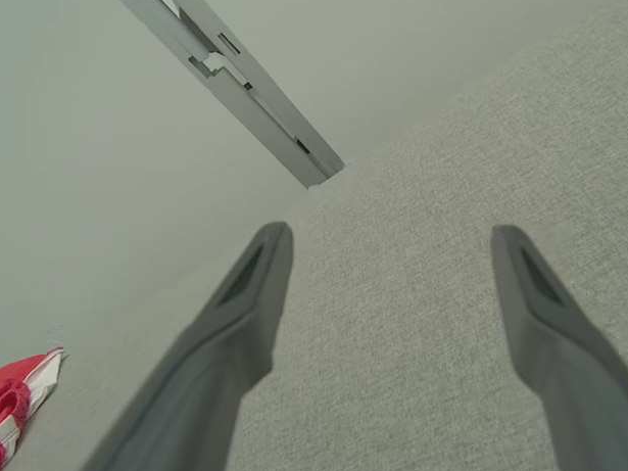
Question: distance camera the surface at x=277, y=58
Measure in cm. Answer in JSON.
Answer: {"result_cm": 70.0}

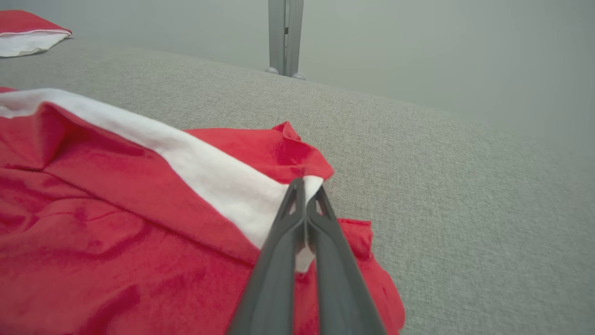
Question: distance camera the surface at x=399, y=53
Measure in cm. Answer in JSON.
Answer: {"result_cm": 51.0}

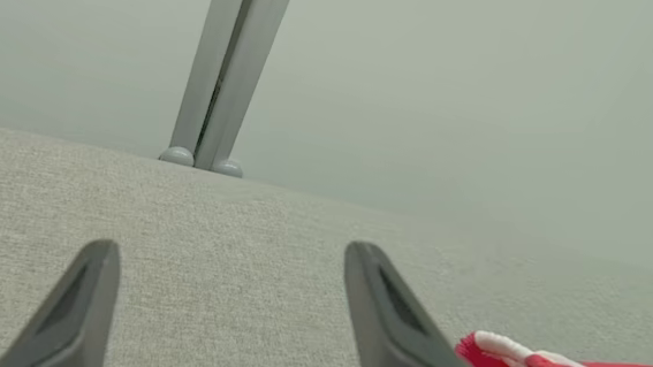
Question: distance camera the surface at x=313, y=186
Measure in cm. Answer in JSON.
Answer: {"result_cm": 75.3}

